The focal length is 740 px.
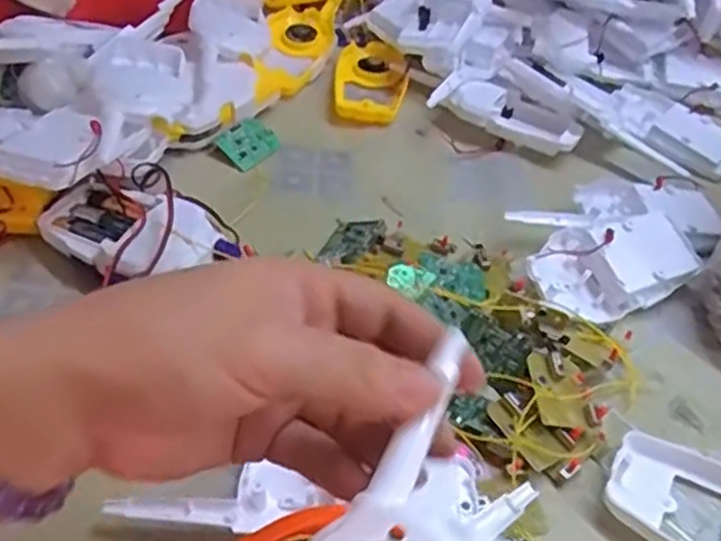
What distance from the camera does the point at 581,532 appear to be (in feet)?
1.18

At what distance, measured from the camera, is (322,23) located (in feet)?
2.15

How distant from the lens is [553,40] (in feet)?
2.03

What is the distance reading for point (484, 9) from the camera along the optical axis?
2.012 ft

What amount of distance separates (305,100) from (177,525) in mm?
371

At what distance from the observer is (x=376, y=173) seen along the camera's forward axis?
1.785 feet

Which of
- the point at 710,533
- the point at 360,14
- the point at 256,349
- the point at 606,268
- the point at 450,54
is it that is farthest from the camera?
the point at 360,14

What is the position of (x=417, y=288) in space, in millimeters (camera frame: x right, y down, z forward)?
(33, 10, 427)

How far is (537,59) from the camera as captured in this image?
2.054 feet

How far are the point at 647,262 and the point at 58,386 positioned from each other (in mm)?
369

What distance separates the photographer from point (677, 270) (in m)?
0.46

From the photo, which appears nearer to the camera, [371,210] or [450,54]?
[371,210]

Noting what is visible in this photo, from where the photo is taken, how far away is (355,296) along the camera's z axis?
24.2cm

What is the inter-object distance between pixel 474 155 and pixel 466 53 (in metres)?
0.10

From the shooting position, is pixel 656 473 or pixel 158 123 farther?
pixel 158 123

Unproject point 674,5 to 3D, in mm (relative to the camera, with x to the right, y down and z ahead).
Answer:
(259, -219, 608)

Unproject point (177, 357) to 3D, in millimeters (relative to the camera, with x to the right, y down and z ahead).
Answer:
(-49, 24, 200)

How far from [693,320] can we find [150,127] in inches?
14.32

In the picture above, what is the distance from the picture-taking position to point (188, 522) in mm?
333

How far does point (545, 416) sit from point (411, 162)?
0.788 ft

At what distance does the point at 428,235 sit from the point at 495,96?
148 millimetres

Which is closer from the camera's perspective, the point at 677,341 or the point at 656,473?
the point at 656,473

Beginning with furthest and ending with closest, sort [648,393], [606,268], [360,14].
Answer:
1. [360,14]
2. [606,268]
3. [648,393]
